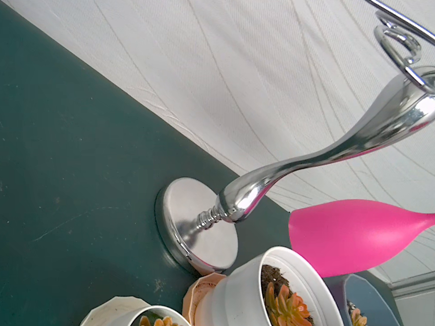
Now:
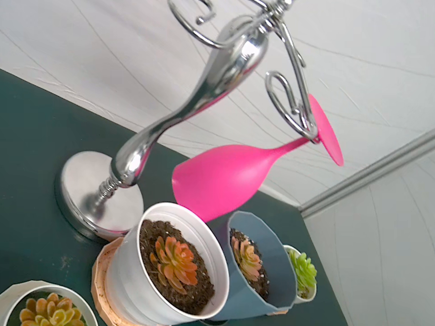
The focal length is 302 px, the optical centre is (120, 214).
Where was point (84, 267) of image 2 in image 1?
[176, 295]
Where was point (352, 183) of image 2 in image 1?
out of view
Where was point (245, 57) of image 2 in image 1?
[419, 113]
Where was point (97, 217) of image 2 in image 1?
[189, 247]
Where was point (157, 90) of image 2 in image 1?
[262, 131]
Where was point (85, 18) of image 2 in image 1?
[211, 51]
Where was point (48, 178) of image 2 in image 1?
[149, 197]
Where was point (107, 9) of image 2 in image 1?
[235, 45]
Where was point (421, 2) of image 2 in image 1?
out of view
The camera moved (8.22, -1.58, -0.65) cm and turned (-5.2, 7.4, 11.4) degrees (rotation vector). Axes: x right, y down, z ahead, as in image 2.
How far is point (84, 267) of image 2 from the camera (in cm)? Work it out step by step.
In image 1: (176, 295)
Lens distortion: small, but non-square pixels can throw off triangulation
Depth by eye ≈ 40.3 cm
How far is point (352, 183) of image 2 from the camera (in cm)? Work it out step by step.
In image 1: out of view, so can't triangulate
Depth by eye ≈ 78.4 cm
